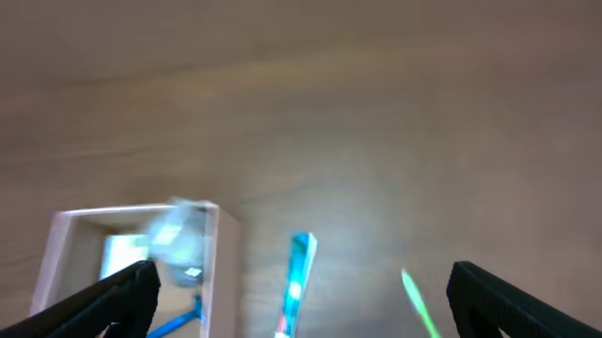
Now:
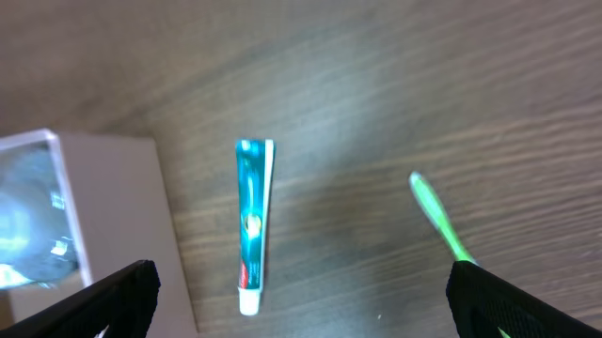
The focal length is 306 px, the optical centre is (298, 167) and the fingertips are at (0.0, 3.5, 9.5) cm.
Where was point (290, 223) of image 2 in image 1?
[319, 296]
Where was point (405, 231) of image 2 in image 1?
[396, 312]
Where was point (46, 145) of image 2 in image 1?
[204, 209]
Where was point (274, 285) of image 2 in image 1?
out of view
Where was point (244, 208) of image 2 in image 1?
[291, 277]
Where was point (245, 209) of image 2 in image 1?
[292, 277]
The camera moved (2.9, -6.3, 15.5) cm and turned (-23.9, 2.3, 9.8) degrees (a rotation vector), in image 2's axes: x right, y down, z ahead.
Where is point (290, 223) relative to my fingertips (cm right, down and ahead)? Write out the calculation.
Match in image 1: (319, 296)
Lens distortion: small
Without the rotation = (319, 296) rotated by (23.9, -2.3, -9.8) degrees = (315, 158)
Disparity in y = 158 - 223 = -65 px
Pixels from centre = 158 - 167 = -9 px
Depth = (focal length × move down - pixels from centre × move ahead) / disparity = (306 × (-6.3) - (-9) × 15.5) / (-65) = (-1927.8 - (-139.5)) / (-65) = -1788.3 / (-65) = 27.5 cm
Right of the camera = (x - centre x) × depth / focal length = (290 - 298) × 27.5 / 306 = -0.7 cm
Down from the camera = (y - centre y) × depth / focal length = (223 - 167) × 27.5 / 306 = 5.0 cm
From the fingertips = (right, down, depth) - fingertips = (-0.7, 5.0, 27.5) - (0.0, 3.5, 9.5) = (-0.7, 1.5, 18.0) cm
If I closed now, would that point be between the fingertips? no
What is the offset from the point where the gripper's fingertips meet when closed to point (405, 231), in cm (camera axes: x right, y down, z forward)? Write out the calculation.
Match in image 1: (396, 312)
Lens distortion: small
Without the rotation = (396, 312) rotated by (23.9, -2.3, -9.8) degrees = (385, 159)
Disparity in y = 159 - 231 = -72 px
Pixels from centre = 159 - 167 = -8 px
Depth = (focal length × move down - pixels from centre × move ahead) / disparity = (306 × (-6.3) - (-8) × 15.5) / (-72) = (-1927.8 - (-124)) / (-72) = -1803.8 / (-72) = 25.1 cm
Right of the camera = (x - centre x) × depth / focal length = (405 - 298) × 25.1 / 306 = 8.8 cm
Down from the camera = (y - centre y) × depth / focal length = (231 - 167) × 25.1 / 306 = 5.2 cm
From the fingertips = (right, down, depth) - fingertips = (8.8, 5.2, 25.1) - (0.0, 3.5, 9.5) = (8.8, 1.7, 15.6) cm
If I closed now, would that point be between the fingertips? no
